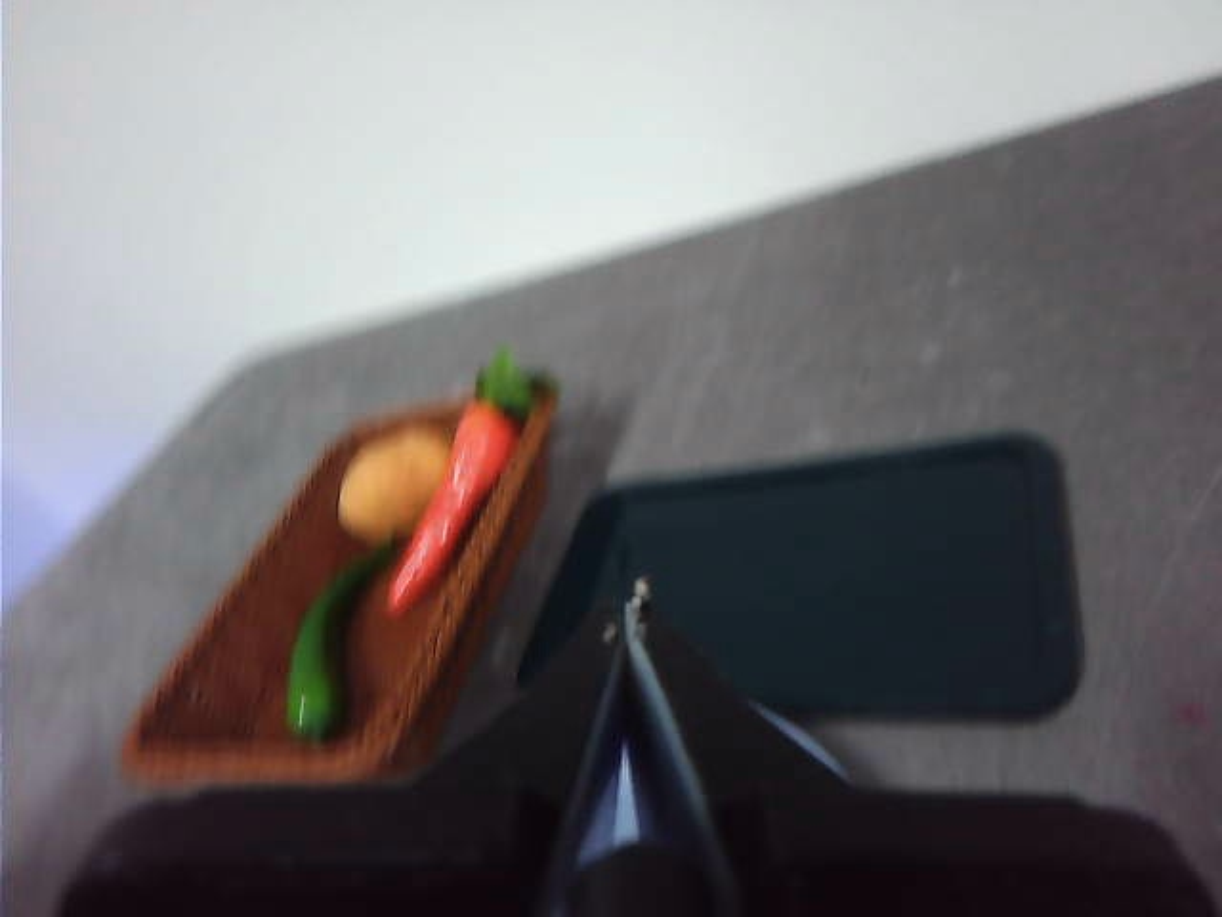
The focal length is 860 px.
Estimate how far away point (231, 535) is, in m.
0.72
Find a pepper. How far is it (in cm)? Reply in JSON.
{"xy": [316, 669], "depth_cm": 49.2}
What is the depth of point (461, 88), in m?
0.74
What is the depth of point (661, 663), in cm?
10.6
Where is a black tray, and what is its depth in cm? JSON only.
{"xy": [898, 583], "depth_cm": 39.8}
